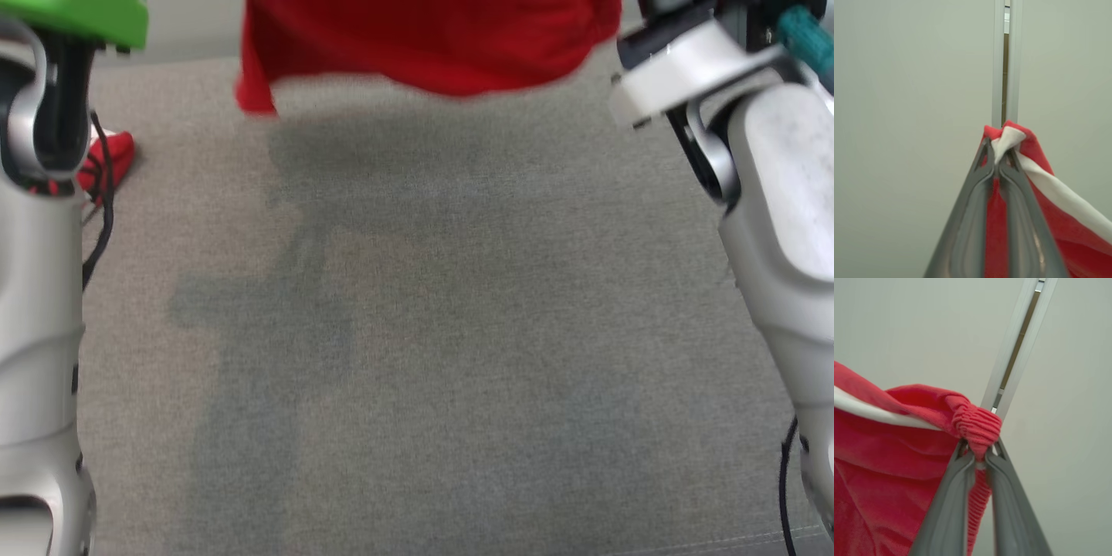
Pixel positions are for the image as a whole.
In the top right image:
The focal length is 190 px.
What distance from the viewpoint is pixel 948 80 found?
0.529 meters

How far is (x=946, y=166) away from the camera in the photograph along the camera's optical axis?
1.833 ft

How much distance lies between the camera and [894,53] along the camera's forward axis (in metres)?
0.495

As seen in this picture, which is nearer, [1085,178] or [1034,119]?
[1034,119]

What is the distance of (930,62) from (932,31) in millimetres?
80

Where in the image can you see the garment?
(1090,232)

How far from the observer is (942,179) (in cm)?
56.1

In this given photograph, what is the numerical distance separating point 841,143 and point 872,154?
0.254ft

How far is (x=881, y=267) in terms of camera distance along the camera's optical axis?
22.04 inches

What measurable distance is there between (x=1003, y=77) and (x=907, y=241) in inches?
21.97

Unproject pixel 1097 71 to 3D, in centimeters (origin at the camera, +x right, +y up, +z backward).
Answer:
(43.6, 23.6, -61.6)

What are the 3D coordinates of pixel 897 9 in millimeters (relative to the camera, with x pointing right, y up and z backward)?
(-193, 331, -480)

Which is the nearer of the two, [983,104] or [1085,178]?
[983,104]

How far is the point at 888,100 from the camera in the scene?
1.664 feet

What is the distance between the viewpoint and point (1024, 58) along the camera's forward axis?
562mm

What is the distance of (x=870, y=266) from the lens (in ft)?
1.817

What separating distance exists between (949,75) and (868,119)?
0.789 feet

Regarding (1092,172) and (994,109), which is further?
(1092,172)
